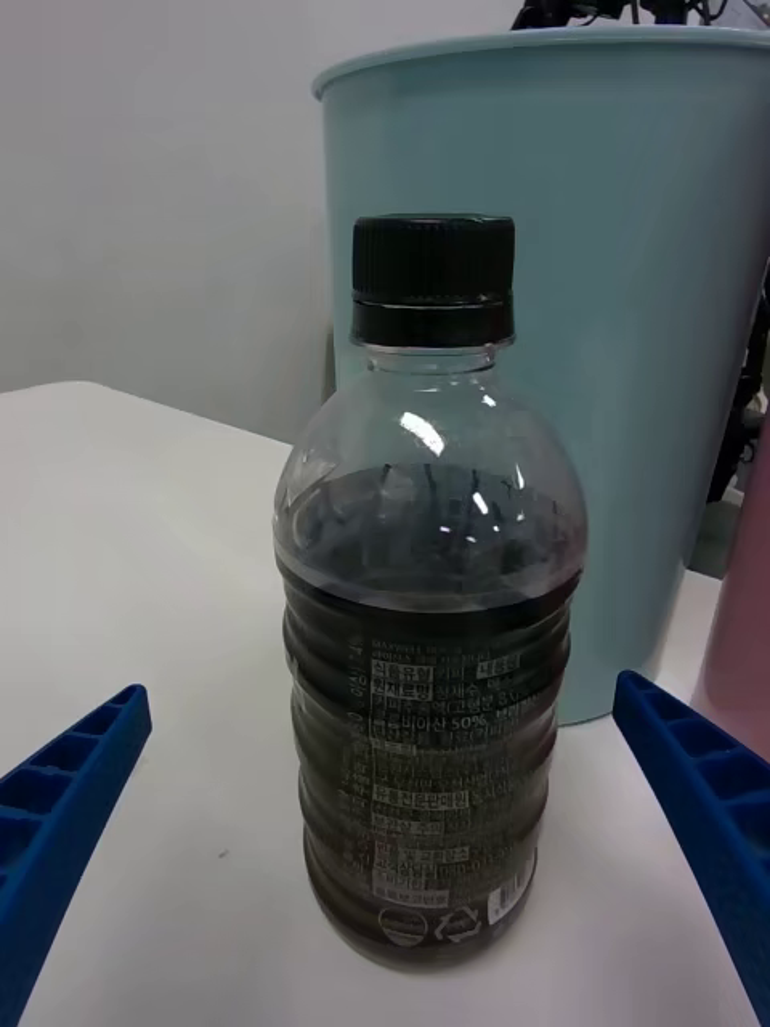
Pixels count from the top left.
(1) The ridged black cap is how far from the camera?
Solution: 0.109 m.
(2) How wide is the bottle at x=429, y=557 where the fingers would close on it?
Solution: 0.058 m.
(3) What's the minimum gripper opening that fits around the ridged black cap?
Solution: 0.029 m.
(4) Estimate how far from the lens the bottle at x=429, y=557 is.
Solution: 0.111 m.
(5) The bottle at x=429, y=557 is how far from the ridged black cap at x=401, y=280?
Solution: 0.048 m.
